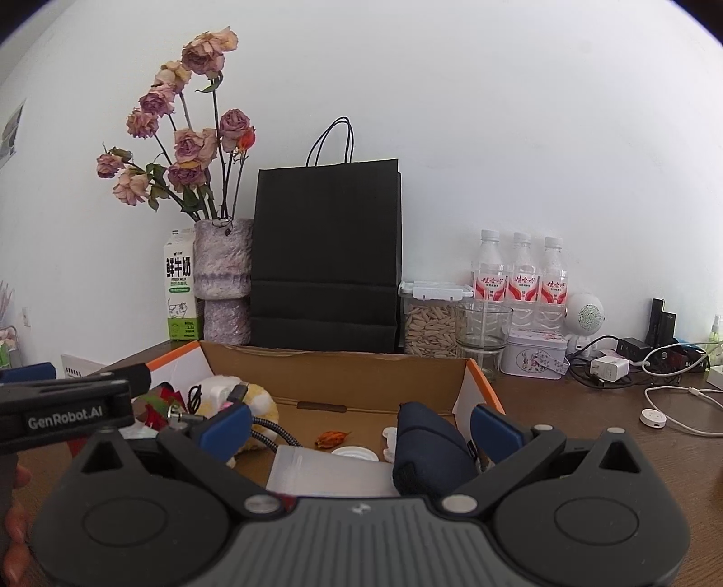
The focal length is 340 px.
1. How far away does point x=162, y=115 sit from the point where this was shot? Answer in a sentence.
Its depth is about 41.5 centimeters.
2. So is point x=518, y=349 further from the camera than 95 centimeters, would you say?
Nope.
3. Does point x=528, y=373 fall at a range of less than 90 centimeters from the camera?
Yep.
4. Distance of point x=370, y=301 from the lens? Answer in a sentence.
That's 53.2 centimeters.
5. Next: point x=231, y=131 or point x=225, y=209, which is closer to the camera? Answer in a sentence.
The closer one is point x=231, y=131.
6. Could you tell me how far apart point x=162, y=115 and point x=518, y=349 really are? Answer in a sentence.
They're about 71.2 centimeters apart.
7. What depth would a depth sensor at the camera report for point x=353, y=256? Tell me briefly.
Looks like 52.4 centimeters.
